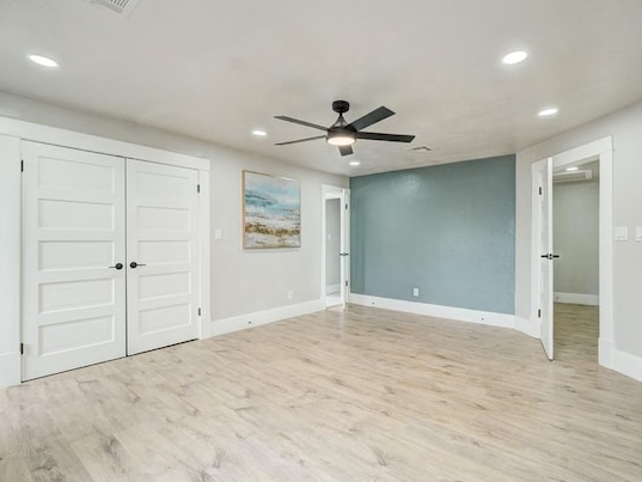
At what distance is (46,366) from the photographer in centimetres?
333

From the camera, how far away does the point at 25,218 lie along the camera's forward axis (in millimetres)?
3214

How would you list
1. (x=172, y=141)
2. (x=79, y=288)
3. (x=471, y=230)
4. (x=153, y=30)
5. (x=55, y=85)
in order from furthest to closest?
(x=471, y=230) > (x=172, y=141) > (x=79, y=288) > (x=55, y=85) > (x=153, y=30)

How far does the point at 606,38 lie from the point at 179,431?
370cm

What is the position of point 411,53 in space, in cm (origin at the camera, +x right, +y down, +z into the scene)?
(61, -125, 225)

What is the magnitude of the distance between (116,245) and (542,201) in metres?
4.85

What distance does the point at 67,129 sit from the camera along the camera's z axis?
11.3ft

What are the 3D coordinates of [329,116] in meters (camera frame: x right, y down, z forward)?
(0.09, -1.24, 3.42)

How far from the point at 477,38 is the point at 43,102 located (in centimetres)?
374

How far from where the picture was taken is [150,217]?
13.2 feet

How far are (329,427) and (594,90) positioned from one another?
133 inches

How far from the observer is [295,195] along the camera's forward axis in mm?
5704

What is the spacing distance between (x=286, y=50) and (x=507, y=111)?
2.25 metres

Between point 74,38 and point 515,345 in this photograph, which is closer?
point 74,38

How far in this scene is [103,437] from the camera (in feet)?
7.52

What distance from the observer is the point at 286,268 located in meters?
5.62

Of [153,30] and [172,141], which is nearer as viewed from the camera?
[153,30]

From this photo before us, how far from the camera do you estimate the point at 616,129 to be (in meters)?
3.16

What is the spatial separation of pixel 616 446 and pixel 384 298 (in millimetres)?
4388

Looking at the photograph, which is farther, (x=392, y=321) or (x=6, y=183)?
(x=392, y=321)

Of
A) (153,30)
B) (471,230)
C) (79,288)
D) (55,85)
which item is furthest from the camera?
(471,230)

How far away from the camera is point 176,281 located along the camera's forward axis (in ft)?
14.0

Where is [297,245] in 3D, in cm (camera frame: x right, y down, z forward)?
(-38, 8, 576)
